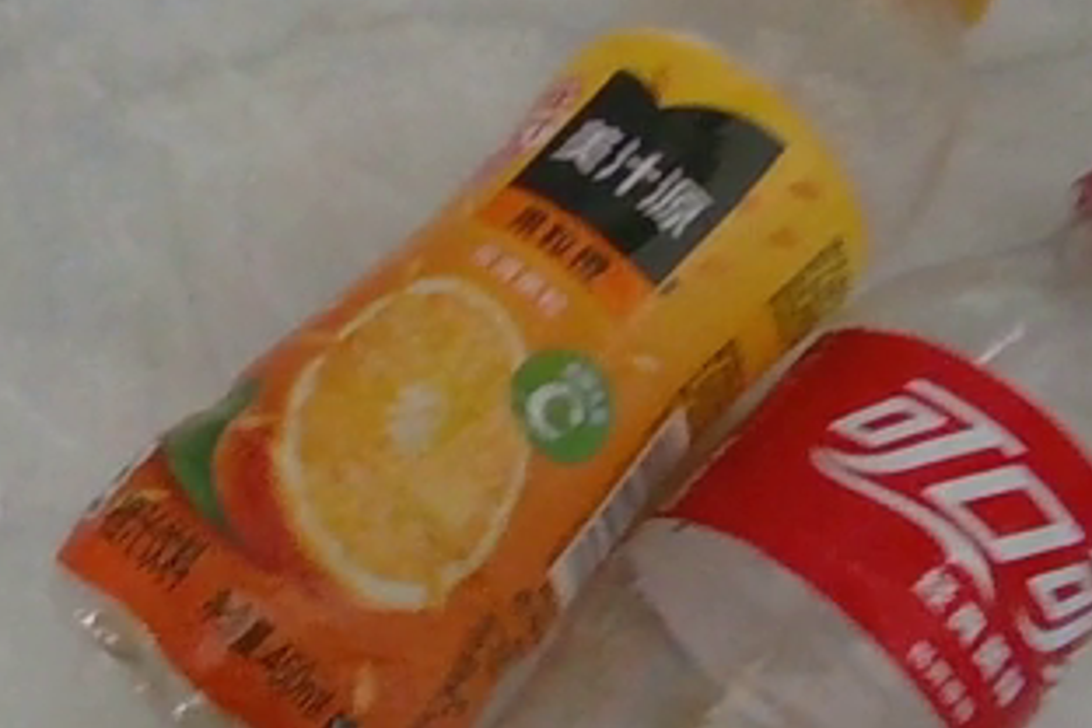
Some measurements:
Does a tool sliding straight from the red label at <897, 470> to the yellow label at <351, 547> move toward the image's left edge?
yes
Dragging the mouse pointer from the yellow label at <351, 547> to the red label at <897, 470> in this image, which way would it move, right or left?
right
